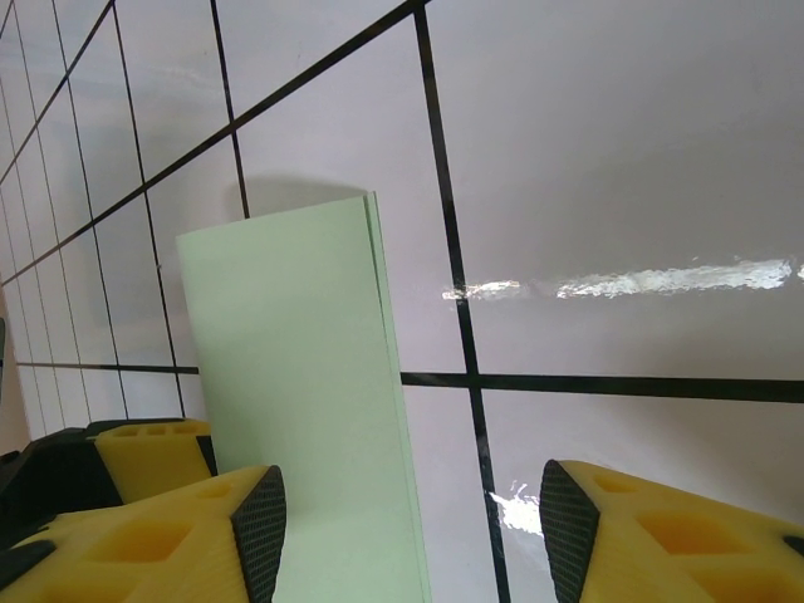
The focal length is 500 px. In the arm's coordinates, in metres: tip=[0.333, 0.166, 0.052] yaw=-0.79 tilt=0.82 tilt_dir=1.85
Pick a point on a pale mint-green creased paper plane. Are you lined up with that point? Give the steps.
Pale mint-green creased paper plane: at (289, 304)
Where the gripper would land if lowered straight down: (526, 430)
Offset right in the picture ≈ -0.092 m
Offset up in the picture ≈ 0.026 m
Picture right, in the arm's axes = (cos(yaw), sin(yaw)) = (cos(-0.79), sin(-0.79)) = (0.704, -0.710)
Picture up, in the arm's axes = (-sin(yaw), cos(yaw)) = (0.710, 0.704)
Move = offset right × picture right + offset up × picture up = -0.092 × (0.704, -0.710) + 0.026 × (0.710, 0.704) = (-0.046, 0.084) m
Goal = tip + move = (0.333, 0.166) + (-0.046, 0.084) = (0.287, 0.250) m
Distance to move = √((-0.046)² + 0.084²) = 0.096 m
Lined up (within 0.02 m)? 0.096 ≥ 0.02, so no
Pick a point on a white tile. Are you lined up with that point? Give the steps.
White tile: at (349, 135)
Where the gripper would land if lowered straight down: (526, 430)
Offset right in the picture ≈ -0.058 m
Offset up in the picture ≈ 0.080 m
Picture right, in the arm's axes = (cos(yaw), sin(yaw)) = (cos(-0.79), sin(-0.79)) = (0.704, -0.710)
Picture up, in the arm's axes = (-sin(yaw), cos(yaw)) = (0.710, 0.704)
Move = offset right × picture right + offset up × picture up = -0.058 × (0.704, -0.710) + 0.080 × (0.710, 0.704) = (0.016, 0.098) m
Goal = tip + move = (0.333, 0.166) + (0.016, 0.098) = (0.349, 0.264) m
Distance to move = √(0.016² + 0.098²) = 0.099 m
Lined up (within 0.02 m)? 0.099 ≥ 0.02, so no
